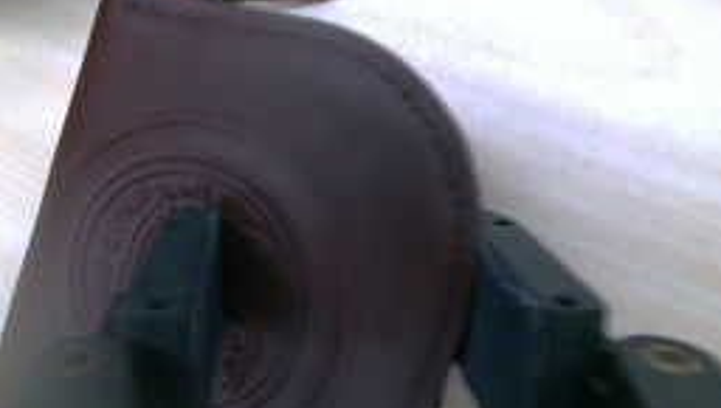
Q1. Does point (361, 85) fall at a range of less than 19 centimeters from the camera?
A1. Yes.

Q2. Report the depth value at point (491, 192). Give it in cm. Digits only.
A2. 12.8

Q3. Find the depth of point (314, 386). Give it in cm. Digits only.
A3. 10.8

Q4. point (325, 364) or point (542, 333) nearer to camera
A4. point (542, 333)

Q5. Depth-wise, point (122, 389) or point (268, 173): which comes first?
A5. point (122, 389)

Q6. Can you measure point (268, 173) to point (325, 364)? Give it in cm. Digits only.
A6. 3.8

